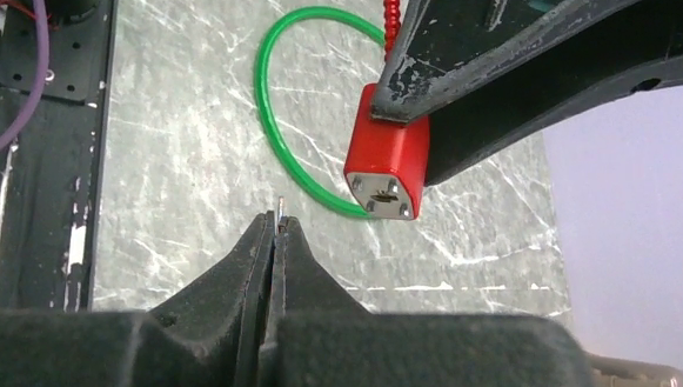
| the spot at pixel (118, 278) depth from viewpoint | 408 mm. |
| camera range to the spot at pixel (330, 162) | 578 mm. |
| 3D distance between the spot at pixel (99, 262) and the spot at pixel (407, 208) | 332 mm. |
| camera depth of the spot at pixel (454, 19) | 146 mm. |
